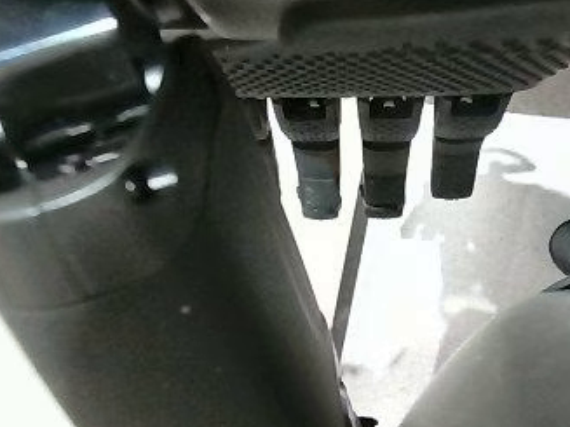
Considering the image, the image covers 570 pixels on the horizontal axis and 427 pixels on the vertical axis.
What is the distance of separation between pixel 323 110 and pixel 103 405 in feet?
0.309

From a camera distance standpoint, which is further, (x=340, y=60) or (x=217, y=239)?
(x=340, y=60)

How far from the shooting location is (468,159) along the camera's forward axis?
14.9cm

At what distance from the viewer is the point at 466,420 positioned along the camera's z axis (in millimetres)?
79

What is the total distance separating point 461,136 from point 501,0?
8.3cm

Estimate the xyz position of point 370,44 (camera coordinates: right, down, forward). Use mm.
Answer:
(11, -22, 72)

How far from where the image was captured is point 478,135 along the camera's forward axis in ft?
0.450

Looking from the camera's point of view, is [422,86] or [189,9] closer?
[189,9]

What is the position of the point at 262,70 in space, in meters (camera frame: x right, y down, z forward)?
(-0.003, -0.021, 0.085)

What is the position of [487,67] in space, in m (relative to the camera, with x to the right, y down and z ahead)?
(0.030, -0.021, 0.079)

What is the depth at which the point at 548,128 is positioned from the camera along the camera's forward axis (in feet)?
1.938

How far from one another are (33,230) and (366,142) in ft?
0.397

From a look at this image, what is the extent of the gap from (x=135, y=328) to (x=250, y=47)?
0.040 m

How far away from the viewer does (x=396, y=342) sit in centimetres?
64.9

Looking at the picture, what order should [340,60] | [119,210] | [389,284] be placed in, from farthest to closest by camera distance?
[389,284] → [340,60] → [119,210]

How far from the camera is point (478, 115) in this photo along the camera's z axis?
127mm

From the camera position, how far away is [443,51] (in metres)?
0.074

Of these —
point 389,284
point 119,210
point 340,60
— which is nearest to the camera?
point 119,210

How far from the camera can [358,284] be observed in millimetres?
672

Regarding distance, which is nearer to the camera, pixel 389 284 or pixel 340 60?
pixel 340 60

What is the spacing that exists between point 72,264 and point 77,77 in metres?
0.018

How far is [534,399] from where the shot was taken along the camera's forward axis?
0.080m
